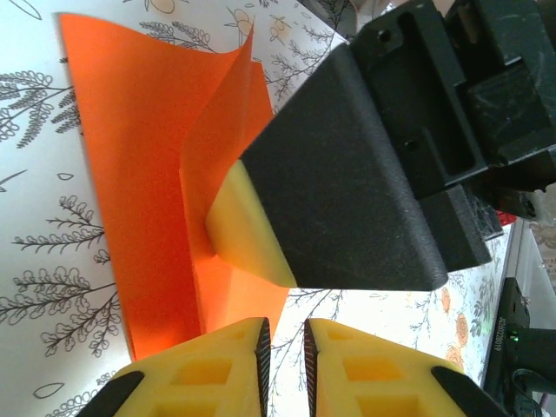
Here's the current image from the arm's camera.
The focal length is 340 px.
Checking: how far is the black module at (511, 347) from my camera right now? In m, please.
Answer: Looks like 0.347m.
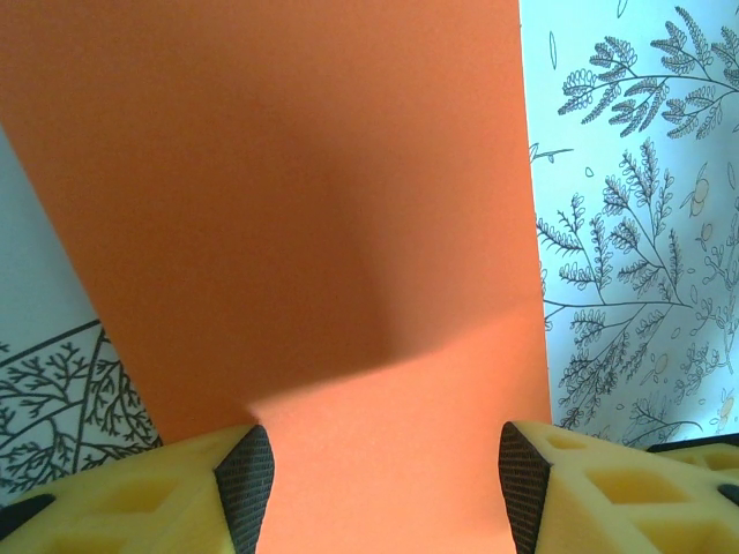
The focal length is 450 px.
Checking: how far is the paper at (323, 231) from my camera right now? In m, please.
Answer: Looks like 0.088m.
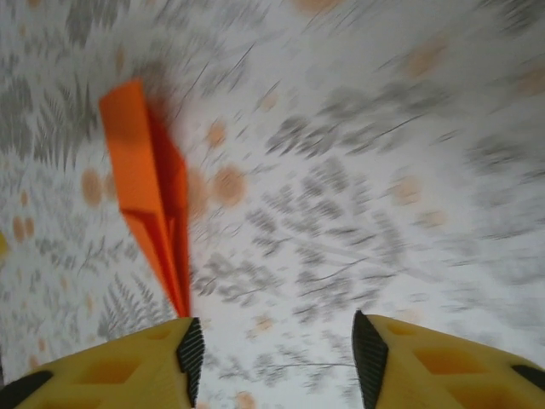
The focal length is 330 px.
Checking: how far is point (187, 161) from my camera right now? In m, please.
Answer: Looks like 0.256m.
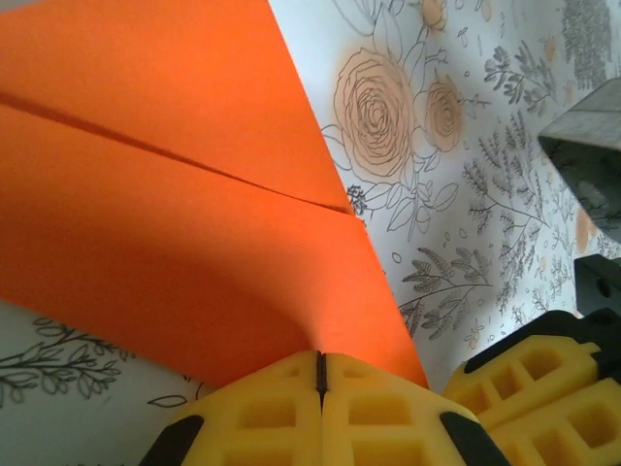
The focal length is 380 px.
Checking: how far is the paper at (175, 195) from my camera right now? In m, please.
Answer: Looks like 0.068m.
